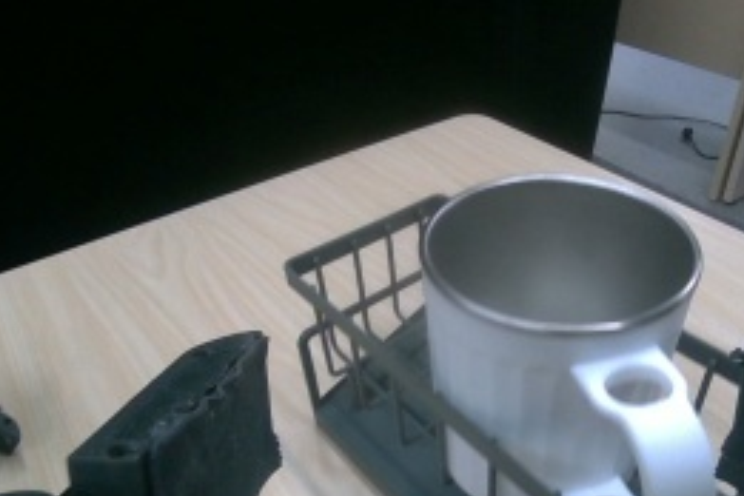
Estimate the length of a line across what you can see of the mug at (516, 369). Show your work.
Actual size ≈ 7.5 cm
Edge pixels: (431, 375), (667, 360)
Apparent size = √((667 − 431)² + (375 − 360)²) = 236 px
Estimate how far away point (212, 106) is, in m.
0.903
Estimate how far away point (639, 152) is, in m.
1.982
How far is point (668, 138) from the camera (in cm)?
204.6
